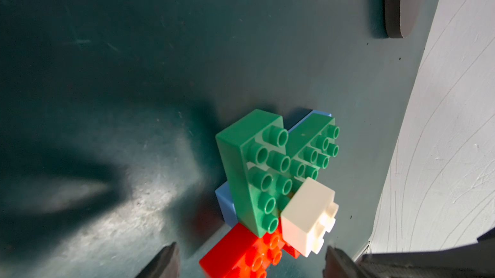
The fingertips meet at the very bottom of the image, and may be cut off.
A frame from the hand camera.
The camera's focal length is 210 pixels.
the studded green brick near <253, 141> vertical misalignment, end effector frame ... Up 4.2 centimeters.
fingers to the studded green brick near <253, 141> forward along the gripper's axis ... 2.8 centimeters.
